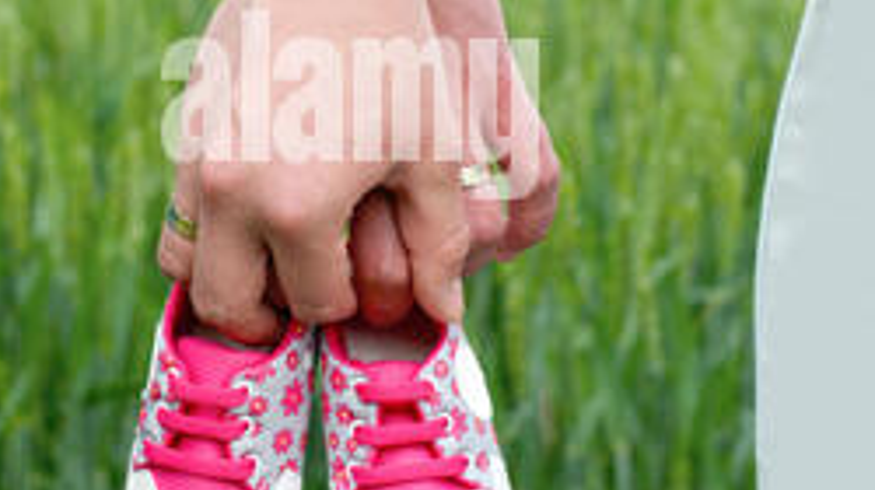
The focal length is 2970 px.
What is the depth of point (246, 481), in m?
0.910
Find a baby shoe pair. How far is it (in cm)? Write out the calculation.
Location: (369, 442)
Edge pixels: (138, 435), (509, 484)
Size in pixels = √((509 - 138)² + (484 - 435)²) = 374 px
Real size ≈ 11.5 cm
Depth = focal length × real size / size in pixels = 2970 × 11.5 / 374 = 91.3 cm
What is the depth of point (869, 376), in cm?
84.2
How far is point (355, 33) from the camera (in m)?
0.807
